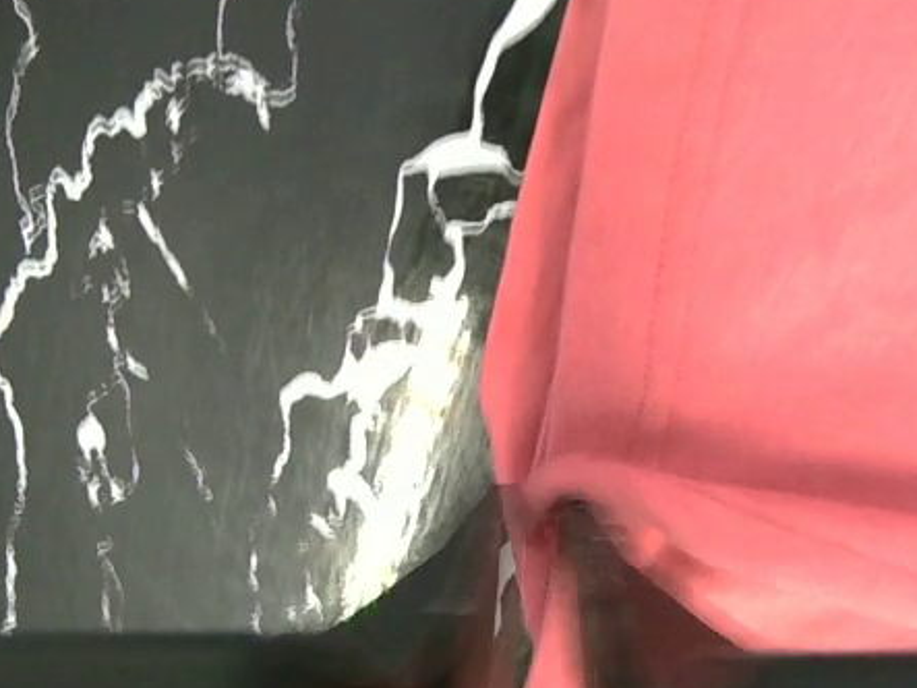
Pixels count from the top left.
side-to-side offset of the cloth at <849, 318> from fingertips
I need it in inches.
From here, 2.3 inches right.
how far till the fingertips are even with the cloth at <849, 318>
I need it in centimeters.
Around 3.0 centimeters to go.
